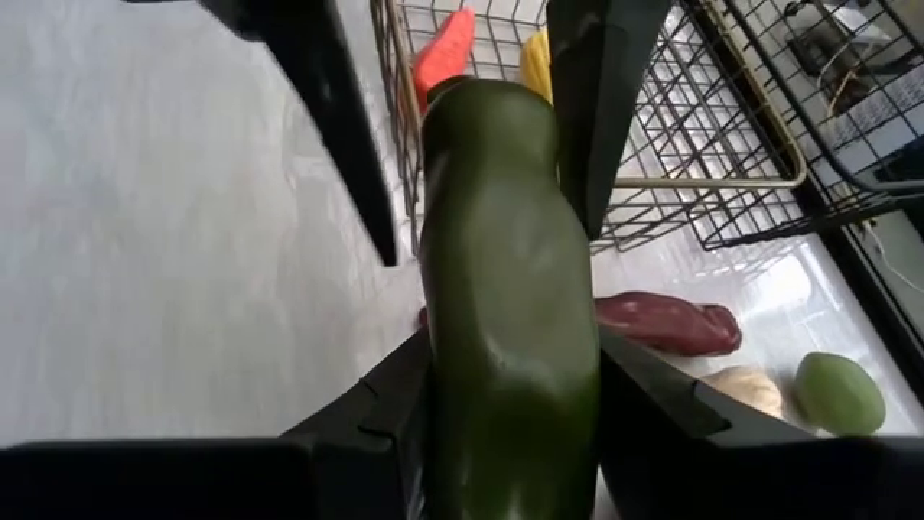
Q1. If the image's left-right axis were kept as is, which side of the small green fruit at (839,395) would the green pepper at (506,253) be on: left or right?
Options: left | right
A1. left

Q2. From the camera's view, which side of the gripper, right or left, is opposite the side the small green fruit at (839,395) is on?
Options: left | right
A2. left

Q3. If the green pepper at (506,253) and the small green fruit at (839,395) were lined up directly in front of the lens without changing how far each is from it, which would be at least partly hidden, the green pepper at (506,253) or the small green fruit at (839,395)?
Options: the small green fruit | the green pepper
A3. the small green fruit

